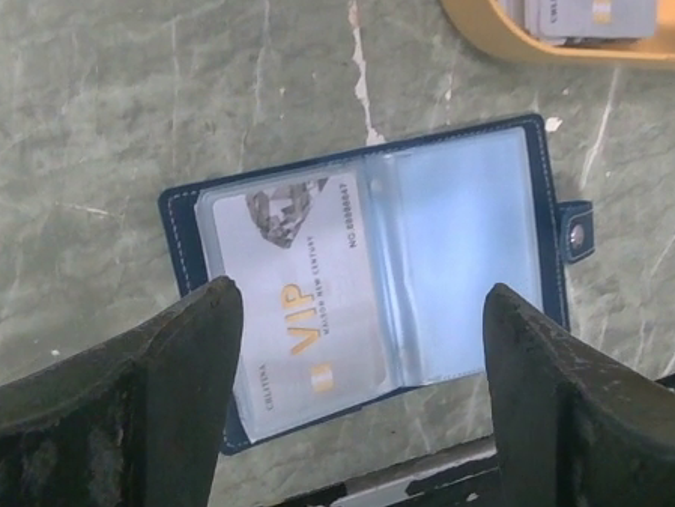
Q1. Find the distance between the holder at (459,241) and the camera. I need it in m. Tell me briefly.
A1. Somewhere near 0.257 metres.

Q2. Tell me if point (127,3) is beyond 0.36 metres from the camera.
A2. nope

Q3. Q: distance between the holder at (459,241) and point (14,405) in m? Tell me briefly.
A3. Around 0.198 metres, point to point.

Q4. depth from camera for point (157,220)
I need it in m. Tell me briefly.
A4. Point (157,220) sits about 0.236 metres away.

